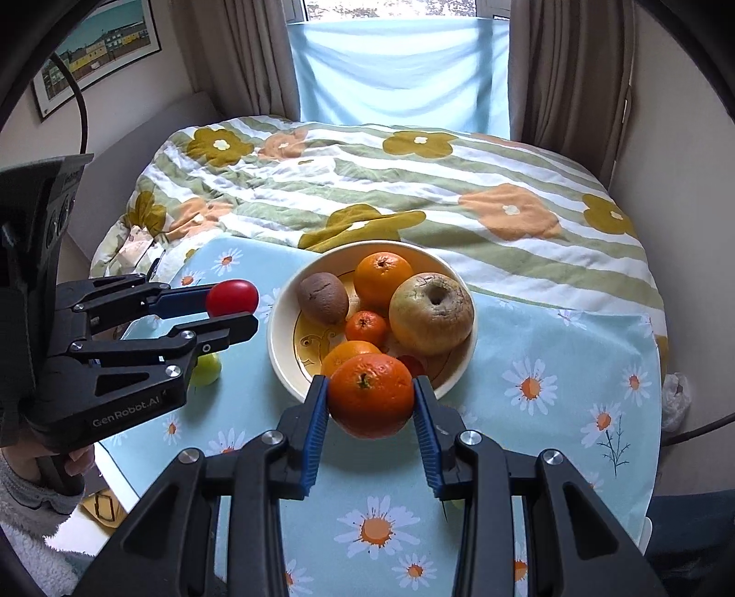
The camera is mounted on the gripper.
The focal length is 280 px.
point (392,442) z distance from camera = 8.8 inches
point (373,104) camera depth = 45.8 inches
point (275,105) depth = 45.9 inches
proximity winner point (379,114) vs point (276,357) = point (276,357)
